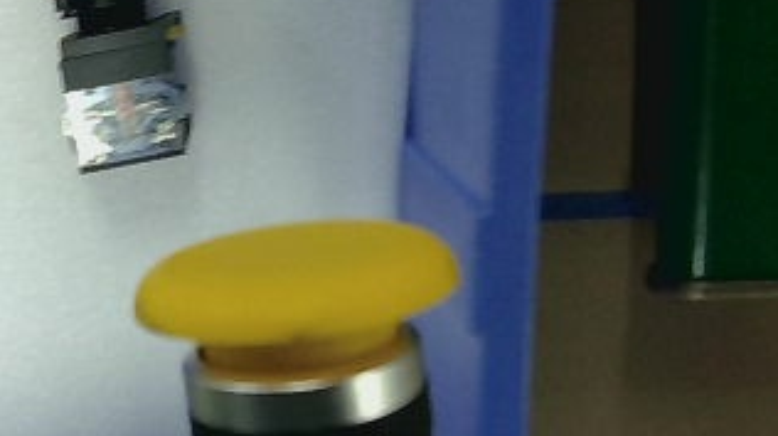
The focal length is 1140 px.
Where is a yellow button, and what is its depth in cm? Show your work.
Location: (316, 284)
Edges: (139, 289), (454, 289)
Size in pixels = 454 - 139 = 315 px
Physical size ~ 4.0 cm
Depth = focal length * physical size / size in pixels = 1140 * 4.0 / 315 = 14.5 cm
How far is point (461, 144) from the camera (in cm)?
29.6
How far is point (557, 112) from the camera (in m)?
0.400
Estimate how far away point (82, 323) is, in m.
0.375
